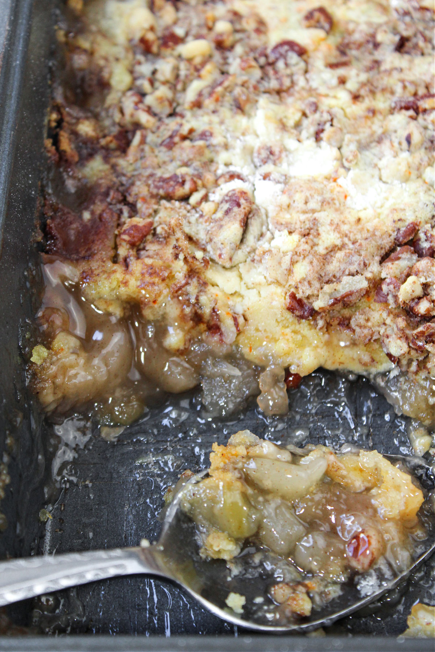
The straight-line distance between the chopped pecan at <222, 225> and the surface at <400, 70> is 8.4 cm.
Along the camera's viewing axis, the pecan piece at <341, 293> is 23.4 cm out.
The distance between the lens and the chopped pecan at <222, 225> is 24.0 cm.
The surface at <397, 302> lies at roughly 23.4 cm from the camera.
